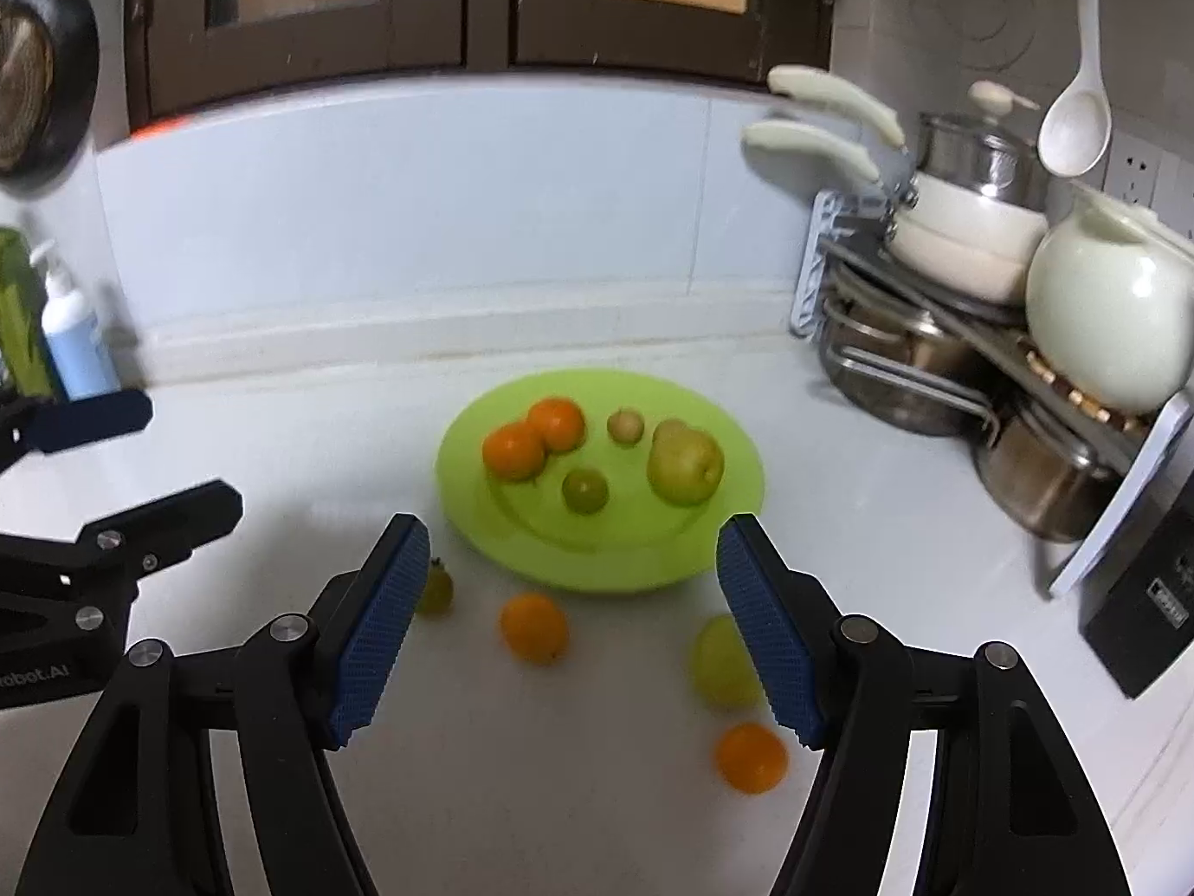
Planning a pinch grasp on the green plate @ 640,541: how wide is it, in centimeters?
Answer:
Maybe 21.3 centimeters.
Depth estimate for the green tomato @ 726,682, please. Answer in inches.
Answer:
About 8.0 inches.
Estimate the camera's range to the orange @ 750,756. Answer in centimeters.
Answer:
Its depth is about 17.5 centimeters.
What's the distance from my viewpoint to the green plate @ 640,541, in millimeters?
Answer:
Its depth is about 307 millimeters.
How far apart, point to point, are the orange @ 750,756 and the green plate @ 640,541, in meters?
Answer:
roughly 0.150 meters
